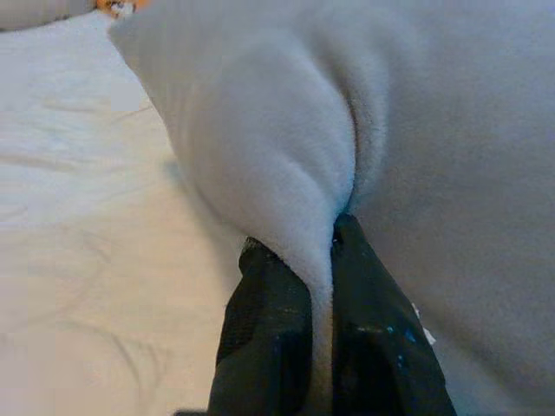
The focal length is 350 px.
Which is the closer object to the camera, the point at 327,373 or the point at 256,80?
the point at 327,373

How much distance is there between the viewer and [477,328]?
0.08 metres

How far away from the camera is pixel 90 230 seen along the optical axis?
32.8 cm

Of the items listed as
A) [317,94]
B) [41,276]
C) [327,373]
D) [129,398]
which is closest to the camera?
[327,373]

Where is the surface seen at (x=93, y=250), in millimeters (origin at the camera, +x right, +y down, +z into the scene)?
(-164, 36, 311)

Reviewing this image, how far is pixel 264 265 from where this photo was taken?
6.9 centimetres

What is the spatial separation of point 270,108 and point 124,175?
1.123ft

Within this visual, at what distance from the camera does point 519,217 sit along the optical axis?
0.284ft

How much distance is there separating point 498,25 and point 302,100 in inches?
2.18

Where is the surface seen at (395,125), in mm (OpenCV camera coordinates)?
(31, -22, 94)

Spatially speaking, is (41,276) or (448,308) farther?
(41,276)

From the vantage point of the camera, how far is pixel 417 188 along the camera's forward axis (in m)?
0.10

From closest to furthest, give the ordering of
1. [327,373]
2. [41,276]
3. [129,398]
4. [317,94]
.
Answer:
[327,373] < [317,94] < [129,398] < [41,276]

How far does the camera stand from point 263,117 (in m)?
0.09

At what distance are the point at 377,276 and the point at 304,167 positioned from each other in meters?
0.03

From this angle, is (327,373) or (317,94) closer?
(327,373)

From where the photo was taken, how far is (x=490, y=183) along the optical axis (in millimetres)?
90

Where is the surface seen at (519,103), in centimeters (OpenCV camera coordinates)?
(5.8, -2.6, 8.6)

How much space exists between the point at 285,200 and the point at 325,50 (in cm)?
4.9

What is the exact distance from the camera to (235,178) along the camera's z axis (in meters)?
0.08

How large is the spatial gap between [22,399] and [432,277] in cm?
26.4

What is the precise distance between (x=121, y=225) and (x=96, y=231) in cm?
2.2

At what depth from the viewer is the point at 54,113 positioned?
48.7 centimetres
